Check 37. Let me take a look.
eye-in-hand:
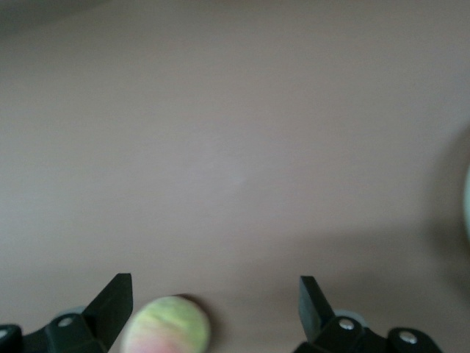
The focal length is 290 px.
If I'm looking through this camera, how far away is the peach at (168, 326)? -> roughly 10.2 in
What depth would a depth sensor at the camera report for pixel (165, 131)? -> roughly 12.9 in
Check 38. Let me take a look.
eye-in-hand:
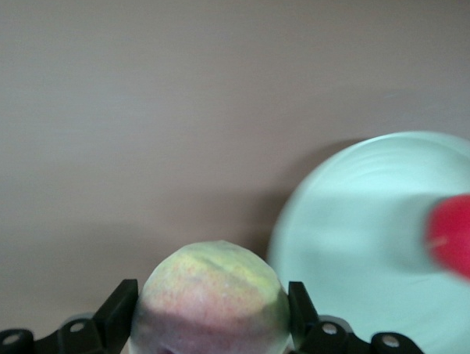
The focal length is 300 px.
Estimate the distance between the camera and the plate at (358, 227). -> roughly 10.7 in
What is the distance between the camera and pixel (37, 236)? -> roughly 10.4 in
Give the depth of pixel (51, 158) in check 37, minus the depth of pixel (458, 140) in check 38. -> 3.3 in
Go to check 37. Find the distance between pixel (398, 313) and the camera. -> roughly 10.3 in
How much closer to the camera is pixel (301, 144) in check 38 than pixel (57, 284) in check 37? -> 3.0 in
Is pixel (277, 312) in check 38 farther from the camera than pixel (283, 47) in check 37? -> no
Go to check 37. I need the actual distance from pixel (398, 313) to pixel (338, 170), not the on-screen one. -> roughly 5.7 in
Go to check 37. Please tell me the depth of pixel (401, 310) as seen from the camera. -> roughly 10.3 in
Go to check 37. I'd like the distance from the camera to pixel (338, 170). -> roughly 11.2 in
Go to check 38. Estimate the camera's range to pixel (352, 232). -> roughly 10.7 in
